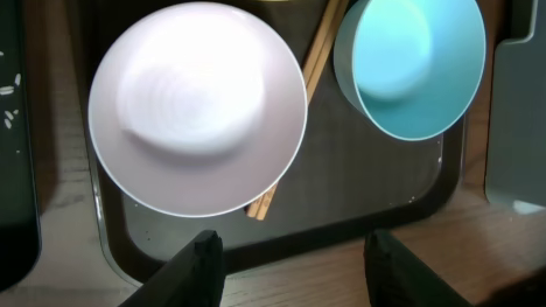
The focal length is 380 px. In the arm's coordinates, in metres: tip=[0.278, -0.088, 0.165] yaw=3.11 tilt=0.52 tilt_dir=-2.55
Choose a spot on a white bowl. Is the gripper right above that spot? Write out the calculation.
White bowl: pixel (198, 97)
Spot straight below the gripper: (180, 127)
Gap right in the picture ≈ 0.011 m
Gap up in the picture ≈ 0.020 m
Picture right, in the arm's axes = (cos(yaw), sin(yaw)) = (cos(3.11), sin(3.11)) = (-1.000, 0.032)
Picture up, in the arm's axes = (-sin(yaw), cos(yaw)) = (-0.032, -1.000)
Move = gap right · picture right + gap up · picture up = 0.011 · (-1.000, 0.032) + 0.020 · (-0.032, -1.000) = (-0.012, -0.020) m
New position = tip + move = (0.278, -0.088) + (-0.012, -0.020) = (0.266, -0.108) m
Distance to move = √((-0.012)² + (-0.020)²) = 0.023 m
Lined up (within 0.02 m)? 0.023 ≥ 0.02, so no
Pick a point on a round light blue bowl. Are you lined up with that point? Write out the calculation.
Round light blue bowl: pixel (411, 34)
Spot straight below the gripper: (180, 127)
Gap right in the picture ≈ 0.185 m
Gap up in the picture ≈ 0.066 m
Picture right, in the arm's axes = (cos(yaw), sin(yaw)) = (cos(3.11), sin(3.11)) = (-1.000, 0.032)
Picture up, in the arm's axes = (-sin(yaw), cos(yaw)) = (-0.032, -1.000)
Move = gap right · picture right + gap up · picture up = 0.185 · (-1.000, 0.032) + 0.066 · (-0.032, -1.000) = (-0.187, -0.060) m
New position = tip + move = (0.278, -0.088) + (-0.187, -0.060) = (0.091, -0.148) m
Distance to move = √((-0.187)² + (-0.060)²) = 0.196 m
Lined up (within 0.02 m)? 0.196 ≥ 0.02, so no
